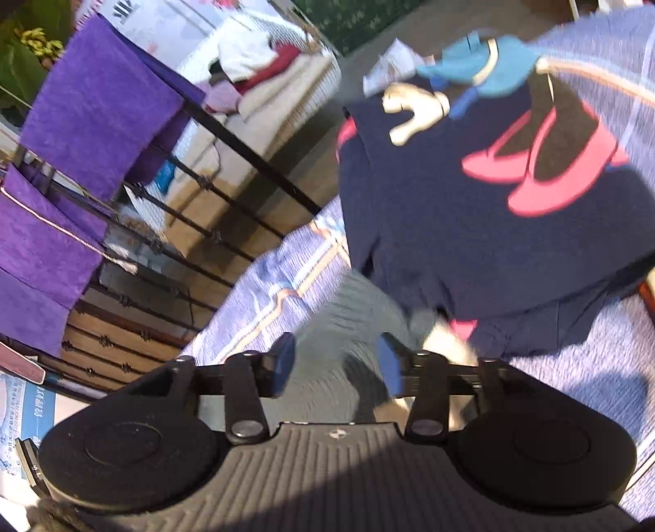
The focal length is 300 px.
Please tell me the depth of the navy shirt located at (471, 229) as seen from the camera. (Unit: centimetres) No need to be exact.
Answer:
17 centimetres
Roughly how much farther back than the light blue garment located at (491, 69) is the point at (195, 204) (centimetres)? No need to be exact.
Answer:
96 centimetres
Which is the closer of the two, the point at (147, 79) or the point at (548, 202)?
Answer:
the point at (548, 202)
In this photo, does the point at (237, 102) lie less than 47 centimetres from the point the shot was taken from? Reply YES or NO.
Answer:
NO
